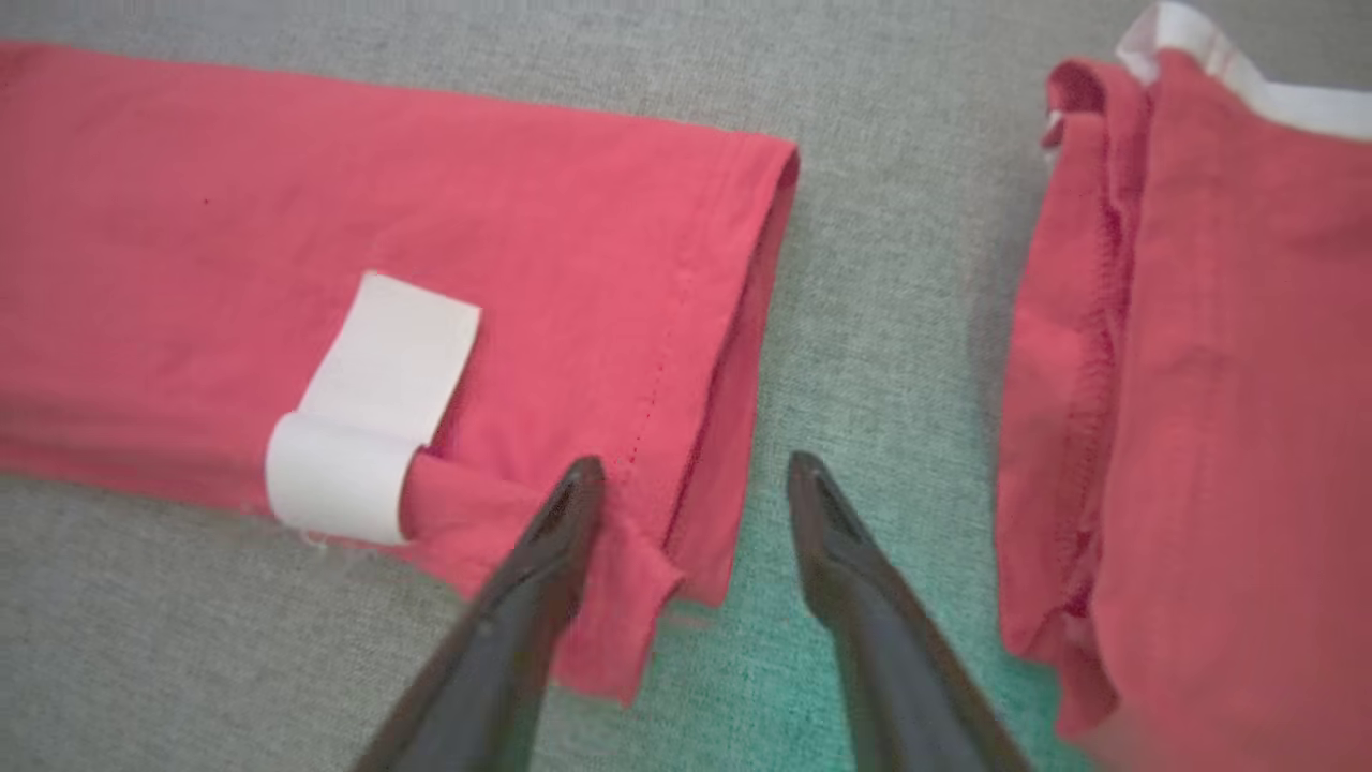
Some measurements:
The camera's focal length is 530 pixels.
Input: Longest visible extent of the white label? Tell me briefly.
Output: 5.9cm or so.
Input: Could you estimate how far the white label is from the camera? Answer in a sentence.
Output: The white label sits about 11.7cm away.
